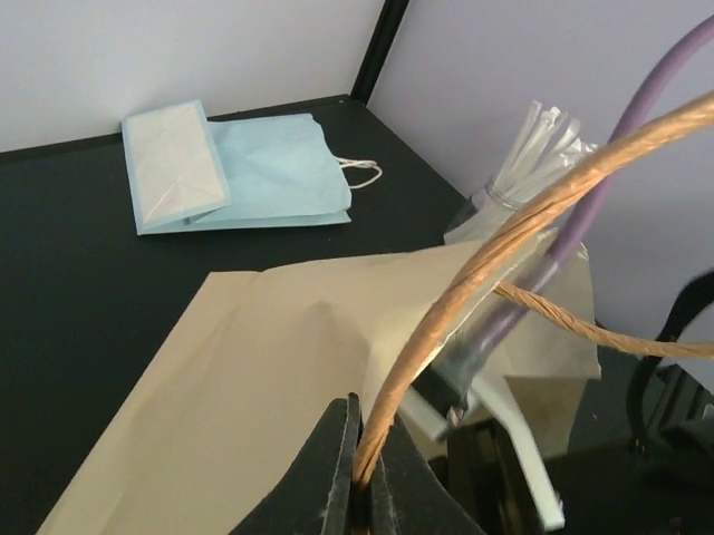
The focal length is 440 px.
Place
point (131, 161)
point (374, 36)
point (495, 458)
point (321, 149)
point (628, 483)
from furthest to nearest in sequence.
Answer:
point (374, 36)
point (321, 149)
point (131, 161)
point (495, 458)
point (628, 483)

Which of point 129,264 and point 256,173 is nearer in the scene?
point 129,264

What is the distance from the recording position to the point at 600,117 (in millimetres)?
613

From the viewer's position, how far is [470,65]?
712 millimetres

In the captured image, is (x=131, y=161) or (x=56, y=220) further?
(x=131, y=161)

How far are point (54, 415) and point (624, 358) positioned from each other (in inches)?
27.55

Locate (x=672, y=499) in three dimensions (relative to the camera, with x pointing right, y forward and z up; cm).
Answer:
(9.8, 13.6, -7.2)

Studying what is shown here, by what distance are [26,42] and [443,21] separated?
581 mm

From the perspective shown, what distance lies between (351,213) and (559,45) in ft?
1.247

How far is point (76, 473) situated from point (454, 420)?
315mm

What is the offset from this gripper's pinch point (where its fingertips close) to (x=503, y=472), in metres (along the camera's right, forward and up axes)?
(0.052, 0.062, -0.040)

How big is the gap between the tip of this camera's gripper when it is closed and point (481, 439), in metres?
0.103

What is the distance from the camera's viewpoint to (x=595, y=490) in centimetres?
14.5

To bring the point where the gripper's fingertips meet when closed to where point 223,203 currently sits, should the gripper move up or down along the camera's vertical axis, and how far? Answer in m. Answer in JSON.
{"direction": "up", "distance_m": 0.110}

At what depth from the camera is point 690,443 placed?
0.483ft

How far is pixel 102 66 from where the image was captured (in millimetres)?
506

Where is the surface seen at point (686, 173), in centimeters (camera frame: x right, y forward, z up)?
(43.3, 57.0, 12.9)

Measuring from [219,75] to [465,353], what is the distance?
62.4 centimetres

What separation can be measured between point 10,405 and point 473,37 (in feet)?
2.461

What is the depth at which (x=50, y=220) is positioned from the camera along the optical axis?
0.456m

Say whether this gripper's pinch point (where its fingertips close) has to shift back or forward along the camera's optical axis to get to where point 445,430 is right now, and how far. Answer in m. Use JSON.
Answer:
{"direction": "forward", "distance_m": 0.047}

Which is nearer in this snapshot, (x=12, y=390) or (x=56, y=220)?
(x=12, y=390)

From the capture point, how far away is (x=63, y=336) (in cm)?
38.9

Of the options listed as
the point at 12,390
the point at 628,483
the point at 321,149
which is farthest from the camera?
the point at 321,149

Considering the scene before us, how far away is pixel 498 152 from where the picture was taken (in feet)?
2.408

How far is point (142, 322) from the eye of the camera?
16.61 inches

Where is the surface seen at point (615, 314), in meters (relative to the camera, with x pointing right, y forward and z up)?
(0.414, 0.700, -0.071)
